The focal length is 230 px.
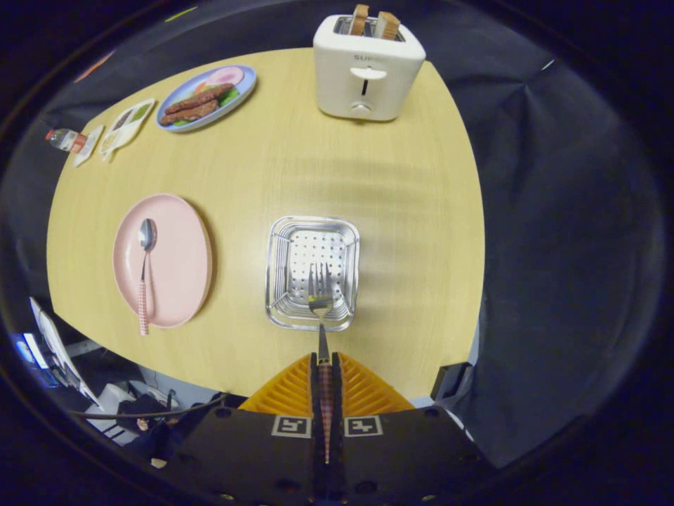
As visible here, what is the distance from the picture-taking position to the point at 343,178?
0.29 meters

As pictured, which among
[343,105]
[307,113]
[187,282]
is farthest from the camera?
[307,113]

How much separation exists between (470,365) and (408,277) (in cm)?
20.4

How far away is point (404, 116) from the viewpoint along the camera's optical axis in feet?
0.97

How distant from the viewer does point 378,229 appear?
11.15 inches

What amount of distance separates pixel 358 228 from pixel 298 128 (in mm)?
197

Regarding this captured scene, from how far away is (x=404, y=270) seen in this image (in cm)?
28.1

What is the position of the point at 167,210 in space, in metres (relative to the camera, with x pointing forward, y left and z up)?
(0.261, 0.251, 0.075)

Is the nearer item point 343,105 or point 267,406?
point 267,406

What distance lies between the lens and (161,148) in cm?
26.9

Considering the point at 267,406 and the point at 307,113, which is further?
the point at 307,113

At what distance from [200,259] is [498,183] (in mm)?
968

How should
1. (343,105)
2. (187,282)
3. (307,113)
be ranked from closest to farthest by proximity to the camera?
1. (343,105)
2. (187,282)
3. (307,113)

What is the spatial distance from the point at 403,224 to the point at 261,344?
26.2cm

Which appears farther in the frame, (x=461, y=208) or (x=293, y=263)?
(x=461, y=208)

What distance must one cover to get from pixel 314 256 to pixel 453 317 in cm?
21.7

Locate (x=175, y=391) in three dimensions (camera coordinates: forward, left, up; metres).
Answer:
(0.862, 1.015, -0.993)

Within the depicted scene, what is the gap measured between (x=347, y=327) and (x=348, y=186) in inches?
8.22

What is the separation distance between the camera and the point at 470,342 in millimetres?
277

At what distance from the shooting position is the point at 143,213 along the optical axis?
0.25 m

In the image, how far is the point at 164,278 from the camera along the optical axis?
0.861 ft

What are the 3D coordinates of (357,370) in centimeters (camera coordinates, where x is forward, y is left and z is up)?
(11.1, -1.2, -7.5)

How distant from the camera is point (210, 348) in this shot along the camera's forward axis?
26.2 cm
